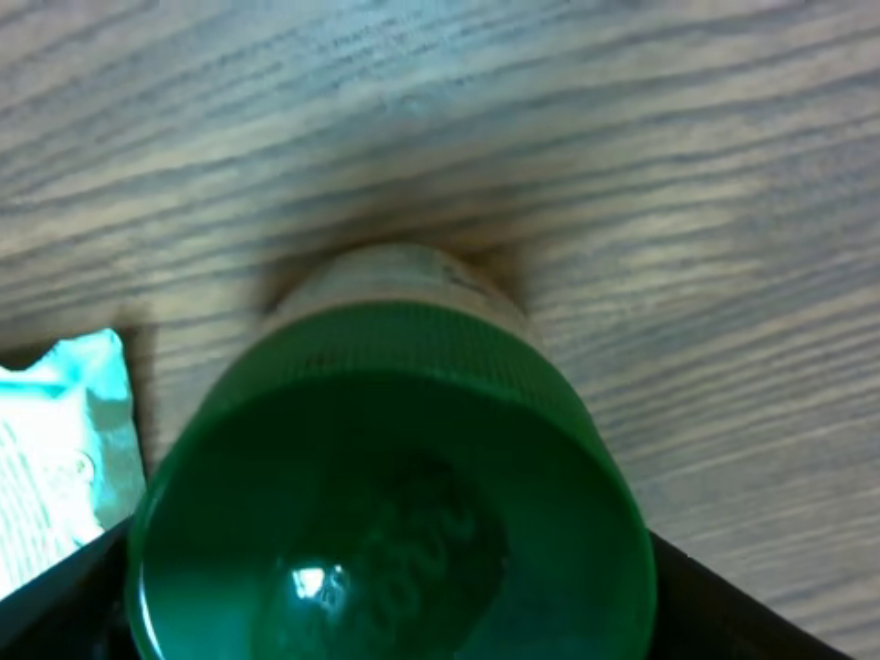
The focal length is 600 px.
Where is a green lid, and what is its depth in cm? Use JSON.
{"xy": [387, 514], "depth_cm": 6.9}
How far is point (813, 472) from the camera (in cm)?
15.8
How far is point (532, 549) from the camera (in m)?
0.070
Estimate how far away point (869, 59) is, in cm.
13.0
